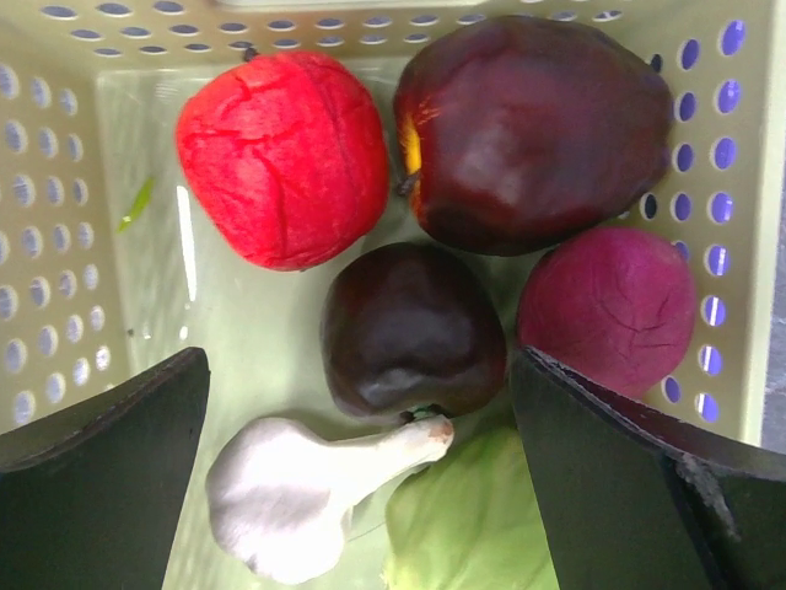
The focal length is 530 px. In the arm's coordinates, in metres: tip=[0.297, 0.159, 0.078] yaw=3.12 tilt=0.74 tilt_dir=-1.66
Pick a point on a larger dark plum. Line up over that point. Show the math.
Larger dark plum: pixel (412, 334)
Going straight down, the gripper lands at: (356, 343)
Gap right in the image ≈ 0.017 m
Gap up in the image ≈ 0.003 m
Image right, in the arm's axes = (cos(yaw), sin(yaw)) = (cos(3.12), sin(3.12)) = (-1.000, 0.022)
Image up, in the arm's axes = (-sin(yaw), cos(yaw)) = (-0.022, -1.000)
Move = gap right · image right + gap up · image up = 0.017 · (-1.000, 0.022) + 0.003 · (-0.022, -1.000) = (-0.017, -0.003) m
Goal = tip + move = (0.297, 0.159) + (-0.017, -0.003) = (0.280, 0.156) m
Distance to move = √((-0.017)² + (-0.003)²) = 0.017 m
Lined up to begin with (within 0.02 m)? 0.017 < 0.02, so yes
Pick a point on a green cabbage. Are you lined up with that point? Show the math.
Green cabbage: pixel (463, 515)
Going straight down, the gripper lands at: (356, 343)
Gap right in the image ≈ 0.033 m
Gap up in the image ≈ -0.054 m
Image right, in the arm's axes = (cos(yaw), sin(yaw)) = (cos(3.12), sin(3.12)) = (-1.000, 0.022)
Image up, in the arm's axes = (-sin(yaw), cos(yaw)) = (-0.022, -1.000)
Move = gap right · image right + gap up · image up = 0.033 · (-1.000, 0.022) + (-0.054) · (-0.022, -1.000) = (-0.032, 0.055) m
Goal = tip + move = (0.297, 0.159) + (-0.032, 0.055) = (0.265, 0.214) m
Distance to move = √((-0.032)² + 0.055²) = 0.064 m
Lined up (within 0.02 m)? 0.064 ≥ 0.02, so no
